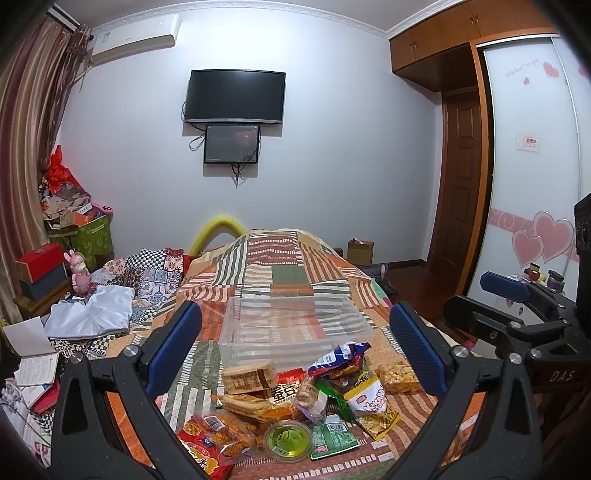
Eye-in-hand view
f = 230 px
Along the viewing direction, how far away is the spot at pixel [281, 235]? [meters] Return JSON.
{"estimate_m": 0.934}
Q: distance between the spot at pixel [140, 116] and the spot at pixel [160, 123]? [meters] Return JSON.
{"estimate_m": 0.210}
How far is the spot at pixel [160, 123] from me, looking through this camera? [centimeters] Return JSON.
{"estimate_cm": 133.5}
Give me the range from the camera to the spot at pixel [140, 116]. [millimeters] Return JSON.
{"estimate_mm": 1261}
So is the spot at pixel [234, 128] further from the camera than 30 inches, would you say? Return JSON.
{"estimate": true}
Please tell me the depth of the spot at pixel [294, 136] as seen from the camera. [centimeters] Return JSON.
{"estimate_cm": 163.7}
